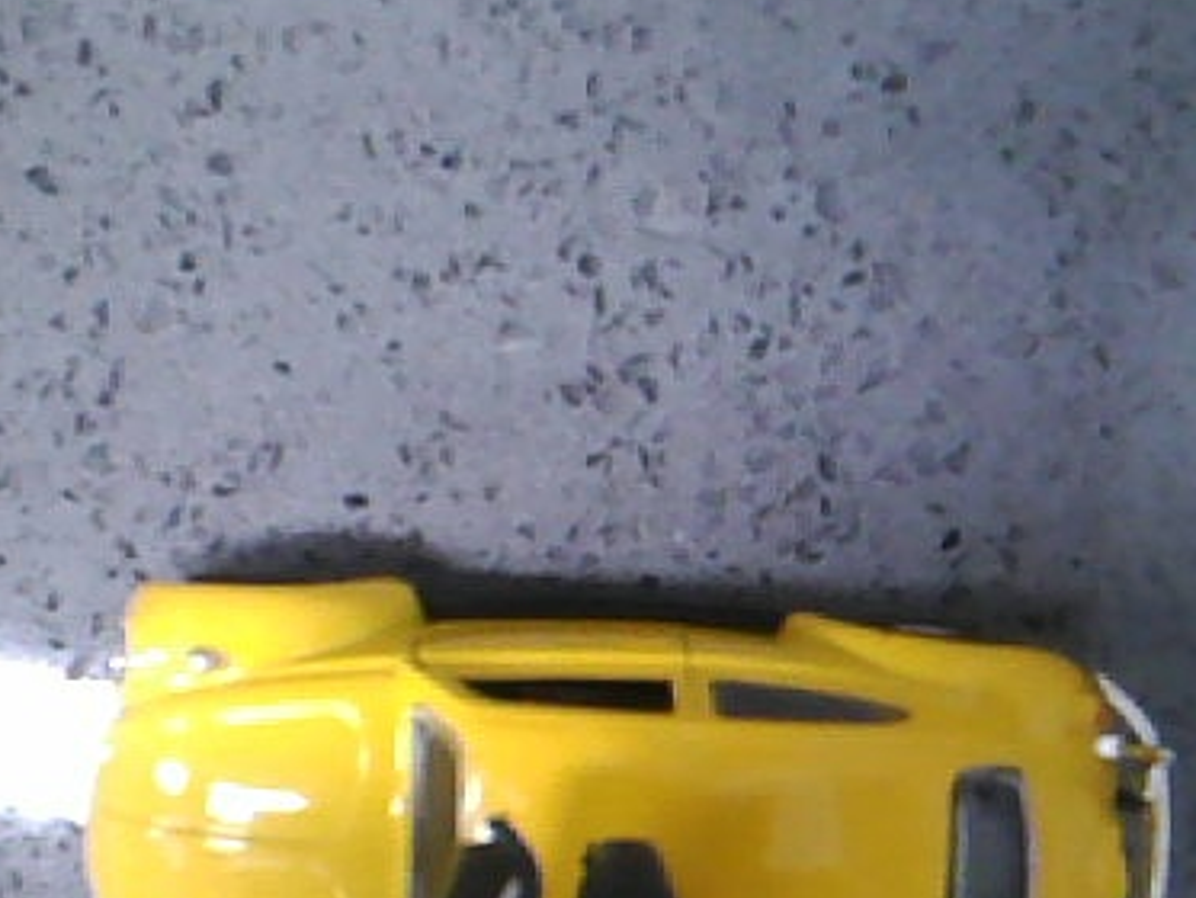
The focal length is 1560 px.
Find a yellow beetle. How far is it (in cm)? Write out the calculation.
Position in the image: (909, 822)
Edges: (97, 801), (1160, 896)
Apparent span = √((1160 - 97)² + (896 - 801)²) = 1067 px
Physical span ≈ 10.7 cm
Depth = focal length · physical span / apparent span = 1560 · 10.7 / 1067 = 15.6 cm
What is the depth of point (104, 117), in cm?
17.3
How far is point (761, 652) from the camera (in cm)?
15.3
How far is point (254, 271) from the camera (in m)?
0.174
